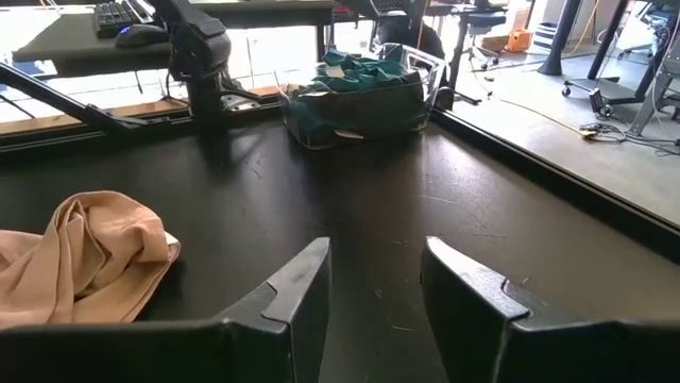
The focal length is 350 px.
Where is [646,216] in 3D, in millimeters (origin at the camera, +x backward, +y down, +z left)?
(-378, 26, -329)

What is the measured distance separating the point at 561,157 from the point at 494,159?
2098 mm

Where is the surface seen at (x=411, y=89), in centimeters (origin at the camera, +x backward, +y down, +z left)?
(-54.9, -16.2, -10.3)

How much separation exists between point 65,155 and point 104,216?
0.931ft

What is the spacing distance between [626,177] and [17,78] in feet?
8.687

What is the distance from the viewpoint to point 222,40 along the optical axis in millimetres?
541

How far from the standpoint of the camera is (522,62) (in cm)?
399.5

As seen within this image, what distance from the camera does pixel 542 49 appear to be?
4.133 metres

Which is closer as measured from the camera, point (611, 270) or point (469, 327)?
point (469, 327)

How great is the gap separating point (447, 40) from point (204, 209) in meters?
3.259

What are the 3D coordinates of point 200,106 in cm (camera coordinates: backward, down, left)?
(-55.5, -13.7, 23.4)

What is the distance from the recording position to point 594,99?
9.504ft

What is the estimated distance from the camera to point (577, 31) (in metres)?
3.876

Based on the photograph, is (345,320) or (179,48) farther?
(179,48)

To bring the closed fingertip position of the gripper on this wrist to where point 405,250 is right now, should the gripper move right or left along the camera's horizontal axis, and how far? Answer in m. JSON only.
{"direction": "right", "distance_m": 0.049}

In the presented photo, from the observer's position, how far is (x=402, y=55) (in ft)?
2.068

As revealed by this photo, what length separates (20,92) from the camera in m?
0.449

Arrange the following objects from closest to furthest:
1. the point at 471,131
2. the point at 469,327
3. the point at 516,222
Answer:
the point at 469,327, the point at 516,222, the point at 471,131

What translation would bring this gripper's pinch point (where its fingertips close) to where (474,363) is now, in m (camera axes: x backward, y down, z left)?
(0.038, 0.016, -0.016)

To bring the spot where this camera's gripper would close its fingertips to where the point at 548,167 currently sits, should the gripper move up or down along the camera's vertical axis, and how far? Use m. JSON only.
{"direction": "up", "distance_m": 0.052}

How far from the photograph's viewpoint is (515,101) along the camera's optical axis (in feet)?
10.130

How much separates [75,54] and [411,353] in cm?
90.3

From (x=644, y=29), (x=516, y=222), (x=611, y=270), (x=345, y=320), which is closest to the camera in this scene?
(x=345, y=320)

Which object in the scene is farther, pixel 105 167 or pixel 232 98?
pixel 232 98

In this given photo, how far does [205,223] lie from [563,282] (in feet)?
1.187

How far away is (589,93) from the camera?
3196mm

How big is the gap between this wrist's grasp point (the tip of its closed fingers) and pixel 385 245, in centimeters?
25.0
